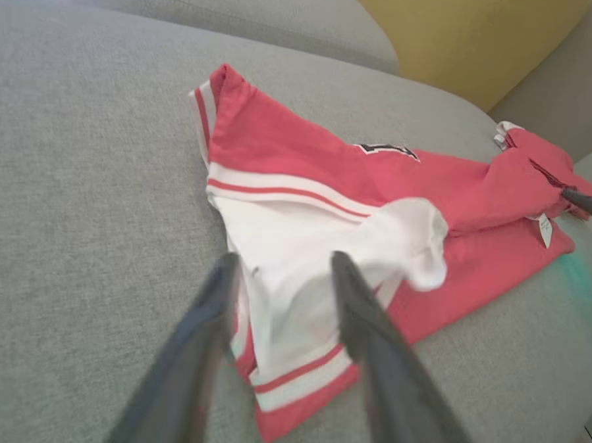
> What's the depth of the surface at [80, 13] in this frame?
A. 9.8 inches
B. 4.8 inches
A.
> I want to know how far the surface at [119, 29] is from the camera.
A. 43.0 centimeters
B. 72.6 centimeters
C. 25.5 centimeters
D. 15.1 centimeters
C.
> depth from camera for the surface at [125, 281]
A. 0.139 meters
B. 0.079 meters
A.
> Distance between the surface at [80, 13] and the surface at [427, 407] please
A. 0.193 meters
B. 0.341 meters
B.
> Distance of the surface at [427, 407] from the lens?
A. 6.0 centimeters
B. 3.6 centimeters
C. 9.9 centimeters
A.
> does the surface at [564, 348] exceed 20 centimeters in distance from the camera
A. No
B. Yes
B.
